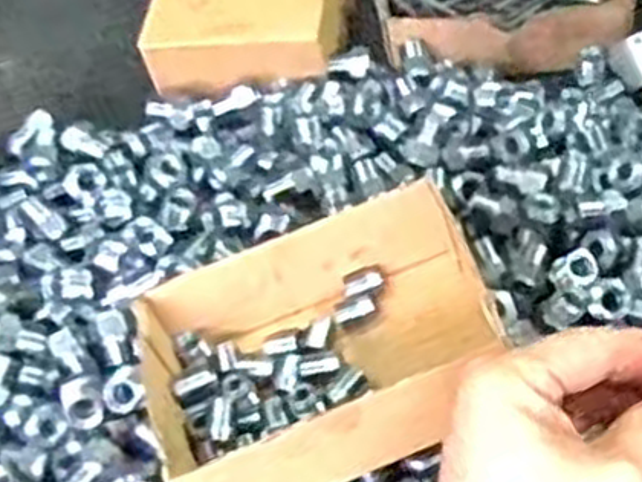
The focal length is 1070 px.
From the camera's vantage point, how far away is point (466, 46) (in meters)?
0.698

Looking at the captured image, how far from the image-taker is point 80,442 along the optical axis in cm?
54.6

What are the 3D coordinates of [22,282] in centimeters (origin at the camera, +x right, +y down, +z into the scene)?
(-16.4, 2.4, 63.6)

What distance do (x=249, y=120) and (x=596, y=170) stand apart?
23.1 cm

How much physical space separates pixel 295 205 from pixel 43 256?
147 mm

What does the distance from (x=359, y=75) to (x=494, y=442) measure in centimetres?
42.9

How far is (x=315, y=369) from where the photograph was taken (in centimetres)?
51.7

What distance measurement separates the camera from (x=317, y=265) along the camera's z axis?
21.78 inches

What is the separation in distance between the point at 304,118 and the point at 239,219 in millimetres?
77

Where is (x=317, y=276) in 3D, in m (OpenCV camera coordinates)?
(0.000, 0.018, 0.554)

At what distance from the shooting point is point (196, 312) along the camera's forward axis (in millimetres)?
549

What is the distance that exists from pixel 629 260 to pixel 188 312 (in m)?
0.227

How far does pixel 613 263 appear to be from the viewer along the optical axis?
549mm

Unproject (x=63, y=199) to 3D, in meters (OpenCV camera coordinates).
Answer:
(-0.152, -0.024, 0.685)

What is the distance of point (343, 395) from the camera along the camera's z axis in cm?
50.5

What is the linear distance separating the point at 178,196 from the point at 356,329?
0.177 meters

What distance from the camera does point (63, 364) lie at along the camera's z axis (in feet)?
1.902

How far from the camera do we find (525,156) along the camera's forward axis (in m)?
0.623
